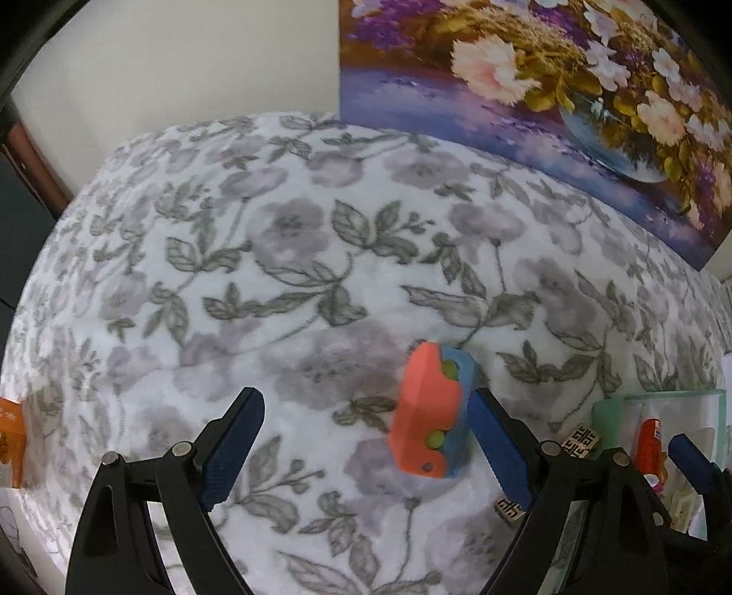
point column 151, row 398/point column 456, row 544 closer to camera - point column 456, row 544
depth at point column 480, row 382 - 157 mm
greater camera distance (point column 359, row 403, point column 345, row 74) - point column 345, row 74
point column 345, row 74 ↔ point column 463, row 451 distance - 345 mm
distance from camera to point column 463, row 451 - 142 mm
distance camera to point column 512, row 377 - 157 mm
